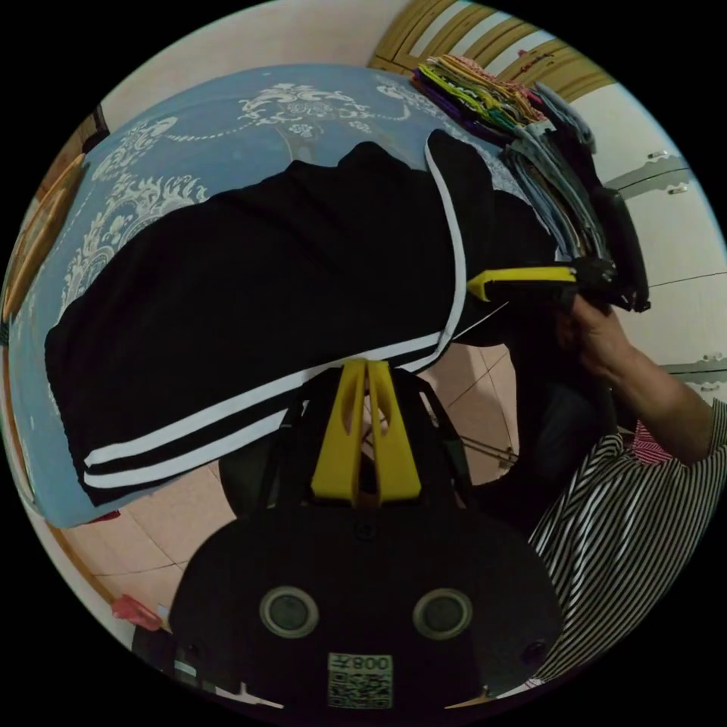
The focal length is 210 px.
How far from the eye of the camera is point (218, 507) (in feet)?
1.477
